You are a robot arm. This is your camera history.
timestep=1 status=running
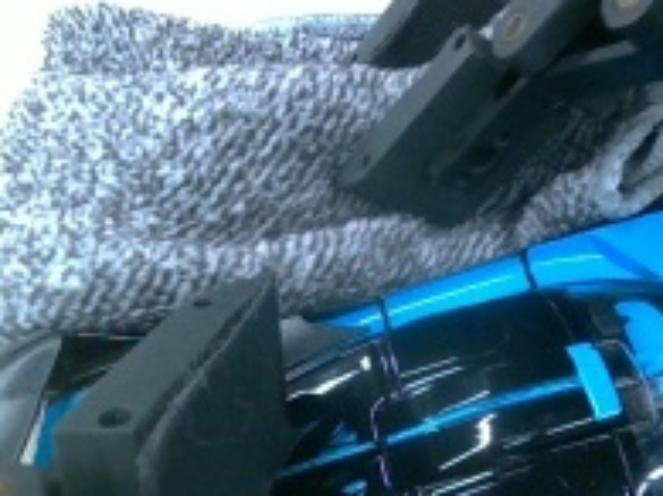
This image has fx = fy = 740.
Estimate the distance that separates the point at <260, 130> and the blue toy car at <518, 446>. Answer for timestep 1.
0.07 meters
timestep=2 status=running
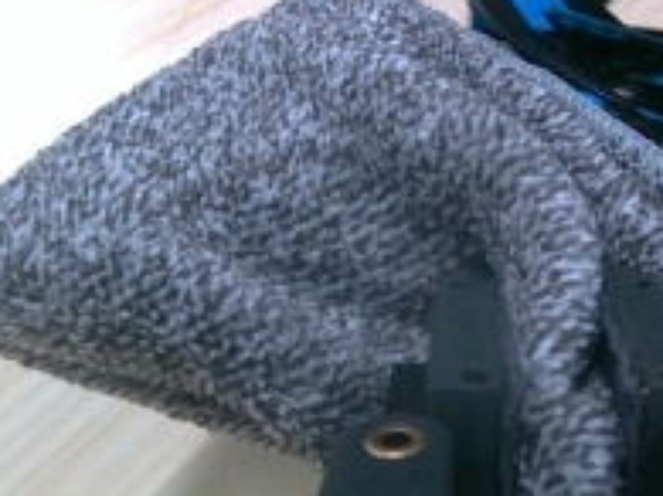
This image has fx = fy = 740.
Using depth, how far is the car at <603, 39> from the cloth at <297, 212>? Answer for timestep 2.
0.09 meters
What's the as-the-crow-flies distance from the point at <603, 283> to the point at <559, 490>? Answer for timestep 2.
0.03 meters
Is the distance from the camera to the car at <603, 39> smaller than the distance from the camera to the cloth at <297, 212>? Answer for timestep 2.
no
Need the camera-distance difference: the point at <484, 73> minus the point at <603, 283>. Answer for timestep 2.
0.04 meters
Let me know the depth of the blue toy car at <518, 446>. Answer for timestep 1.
0.09 meters
